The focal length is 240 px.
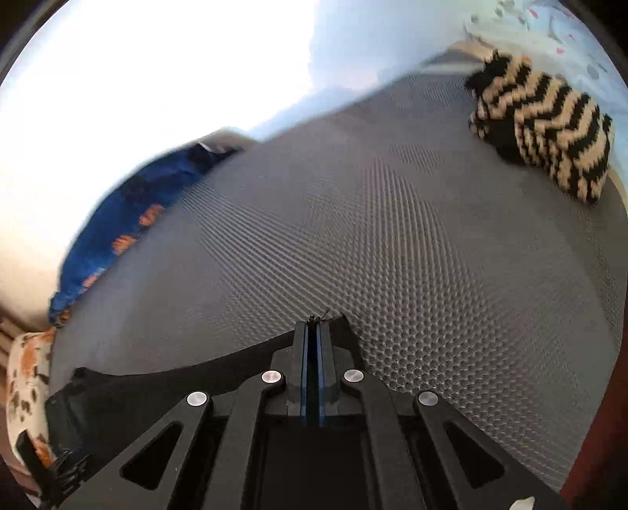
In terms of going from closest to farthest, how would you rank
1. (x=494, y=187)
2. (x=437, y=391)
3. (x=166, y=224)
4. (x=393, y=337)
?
(x=437, y=391) → (x=393, y=337) → (x=494, y=187) → (x=166, y=224)

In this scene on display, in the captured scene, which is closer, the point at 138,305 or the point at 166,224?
the point at 138,305

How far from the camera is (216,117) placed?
13.70 inches

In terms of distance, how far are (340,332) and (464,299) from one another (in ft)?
0.30

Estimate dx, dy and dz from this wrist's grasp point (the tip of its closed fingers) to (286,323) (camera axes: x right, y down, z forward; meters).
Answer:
(-0.021, 0.007, 0.056)

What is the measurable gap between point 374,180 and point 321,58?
0.940ft

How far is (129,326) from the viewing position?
27.2 centimetres

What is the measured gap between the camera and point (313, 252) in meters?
0.21

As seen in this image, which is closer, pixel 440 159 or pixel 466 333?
pixel 466 333

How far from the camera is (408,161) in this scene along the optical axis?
0.23 metres

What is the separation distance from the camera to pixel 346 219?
21.7 centimetres

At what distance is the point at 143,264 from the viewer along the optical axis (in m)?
0.34

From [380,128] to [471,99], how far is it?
0.525 ft

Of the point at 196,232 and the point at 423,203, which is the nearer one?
the point at 423,203

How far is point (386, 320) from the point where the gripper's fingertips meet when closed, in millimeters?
58

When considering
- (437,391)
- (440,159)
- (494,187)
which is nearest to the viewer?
(437,391)

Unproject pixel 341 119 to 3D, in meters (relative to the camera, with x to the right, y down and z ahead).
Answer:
(0.047, -0.238, 0.337)

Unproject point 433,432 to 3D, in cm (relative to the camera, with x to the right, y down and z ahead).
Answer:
(3.4, 4.6, 5.0)

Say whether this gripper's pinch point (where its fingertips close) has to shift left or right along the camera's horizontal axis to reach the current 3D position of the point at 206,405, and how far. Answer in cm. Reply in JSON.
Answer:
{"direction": "left", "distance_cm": 3.5}

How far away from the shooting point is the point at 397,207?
0.672 ft

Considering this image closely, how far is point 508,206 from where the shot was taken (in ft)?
0.54

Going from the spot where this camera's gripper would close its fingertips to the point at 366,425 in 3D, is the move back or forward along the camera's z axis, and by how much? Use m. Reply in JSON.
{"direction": "back", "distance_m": 0.072}

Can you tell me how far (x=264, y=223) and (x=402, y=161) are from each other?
0.549 feet

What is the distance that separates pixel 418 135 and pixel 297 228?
0.20 meters

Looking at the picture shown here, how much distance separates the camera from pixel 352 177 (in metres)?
0.24

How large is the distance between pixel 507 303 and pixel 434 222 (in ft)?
0.30

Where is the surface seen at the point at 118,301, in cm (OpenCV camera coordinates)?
(-33.6, 6.1, 32.1)
